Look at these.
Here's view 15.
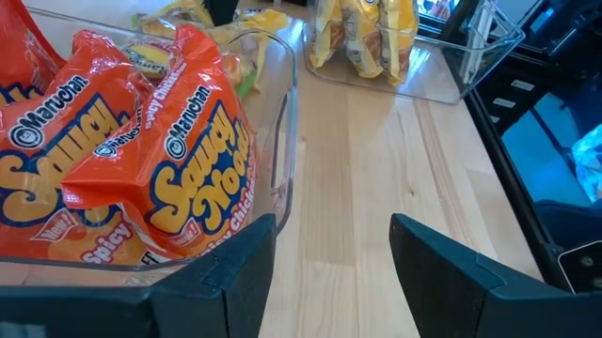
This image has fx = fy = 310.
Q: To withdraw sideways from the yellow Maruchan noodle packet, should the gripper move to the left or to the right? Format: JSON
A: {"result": "left"}
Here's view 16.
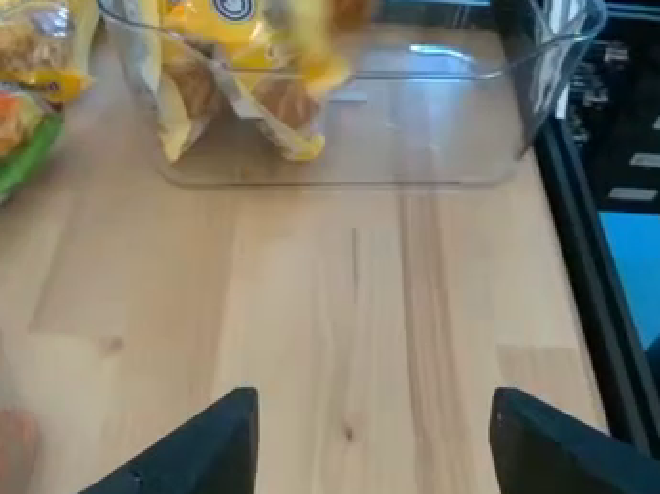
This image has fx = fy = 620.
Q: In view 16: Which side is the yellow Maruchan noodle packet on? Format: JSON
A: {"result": "left"}
